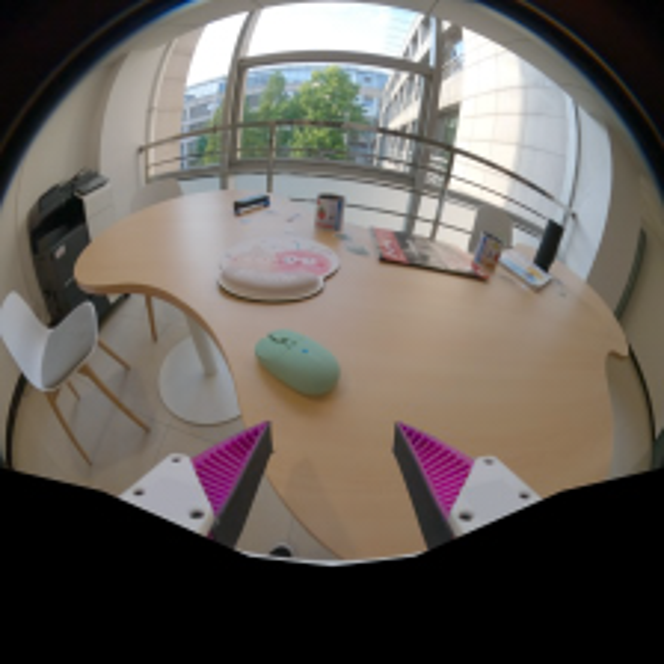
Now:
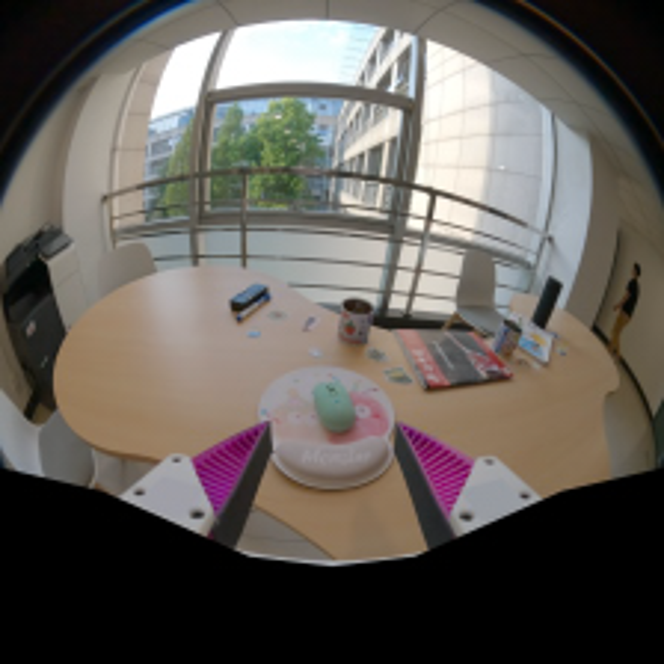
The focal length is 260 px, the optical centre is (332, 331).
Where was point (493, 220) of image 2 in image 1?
[515, 186]
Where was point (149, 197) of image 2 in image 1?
[184, 147]
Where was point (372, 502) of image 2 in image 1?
[284, 315]
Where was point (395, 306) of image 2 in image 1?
hidden
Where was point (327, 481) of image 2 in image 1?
[251, 292]
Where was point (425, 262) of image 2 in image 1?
[443, 215]
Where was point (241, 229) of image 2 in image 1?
[268, 173]
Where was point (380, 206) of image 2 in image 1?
[405, 160]
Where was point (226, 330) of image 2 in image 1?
[225, 222]
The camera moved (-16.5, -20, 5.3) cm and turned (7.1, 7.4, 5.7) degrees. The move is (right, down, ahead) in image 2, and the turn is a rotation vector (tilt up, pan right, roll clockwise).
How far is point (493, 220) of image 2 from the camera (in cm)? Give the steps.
Match in image 1: (515, 186)
Lens distortion: too large to triangulate
Depth ~ 172.6 cm
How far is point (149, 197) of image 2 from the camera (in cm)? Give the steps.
Match in image 1: (184, 147)
Lens distortion: too large to triangulate
Depth ~ 144.8 cm
